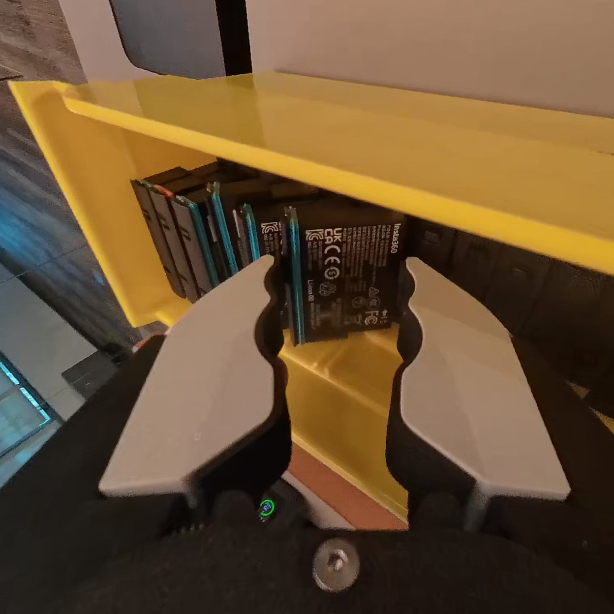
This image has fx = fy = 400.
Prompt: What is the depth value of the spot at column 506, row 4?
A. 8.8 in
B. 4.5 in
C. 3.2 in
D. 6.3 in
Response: B

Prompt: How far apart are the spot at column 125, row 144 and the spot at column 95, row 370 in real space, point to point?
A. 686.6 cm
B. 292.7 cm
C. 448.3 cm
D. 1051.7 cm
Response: C

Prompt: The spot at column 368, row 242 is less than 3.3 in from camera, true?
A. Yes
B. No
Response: B

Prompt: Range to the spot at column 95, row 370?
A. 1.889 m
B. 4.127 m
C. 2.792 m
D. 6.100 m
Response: B

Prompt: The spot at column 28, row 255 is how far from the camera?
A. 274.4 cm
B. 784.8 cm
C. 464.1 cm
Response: C

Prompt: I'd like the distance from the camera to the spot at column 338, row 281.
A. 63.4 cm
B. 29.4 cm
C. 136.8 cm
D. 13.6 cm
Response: D

